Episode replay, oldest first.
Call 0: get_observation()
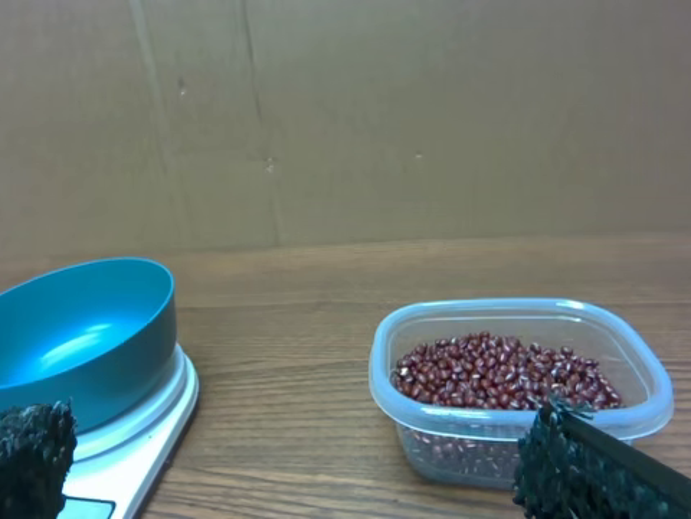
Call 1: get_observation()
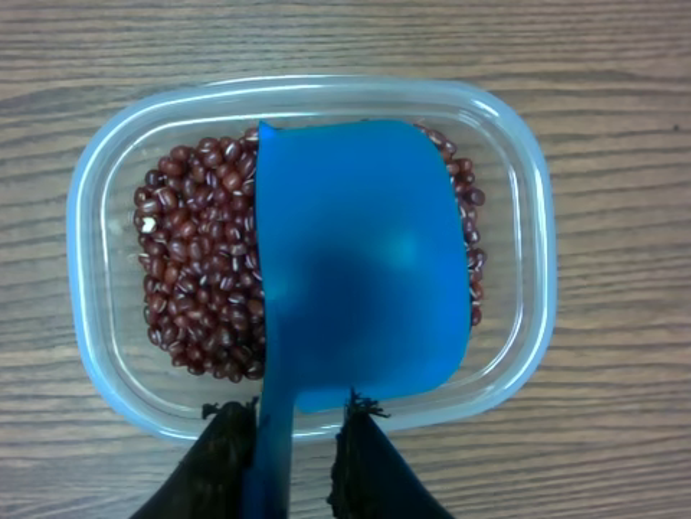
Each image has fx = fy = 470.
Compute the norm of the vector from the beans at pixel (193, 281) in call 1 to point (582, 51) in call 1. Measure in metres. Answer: Approx. 0.220 meters.
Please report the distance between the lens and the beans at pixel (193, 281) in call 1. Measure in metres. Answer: Approx. 0.169 meters.
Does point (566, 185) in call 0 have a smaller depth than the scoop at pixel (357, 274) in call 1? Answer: No.
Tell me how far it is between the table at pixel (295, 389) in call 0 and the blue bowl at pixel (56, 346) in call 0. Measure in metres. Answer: Approx. 0.210 meters.
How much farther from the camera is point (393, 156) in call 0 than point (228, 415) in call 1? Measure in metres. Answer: 0.506 meters.
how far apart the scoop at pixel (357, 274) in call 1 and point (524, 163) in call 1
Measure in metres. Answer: Approx. 0.088 meters.
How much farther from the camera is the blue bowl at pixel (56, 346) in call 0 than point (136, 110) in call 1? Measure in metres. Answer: 0.242 meters.
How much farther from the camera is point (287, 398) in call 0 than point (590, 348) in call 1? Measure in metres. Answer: 0.122 meters.
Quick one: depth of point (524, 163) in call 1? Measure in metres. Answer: Approx. 0.162 meters.
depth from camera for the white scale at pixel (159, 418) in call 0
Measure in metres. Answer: Approx. 0.326 meters.
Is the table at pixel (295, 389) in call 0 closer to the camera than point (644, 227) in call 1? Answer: No.
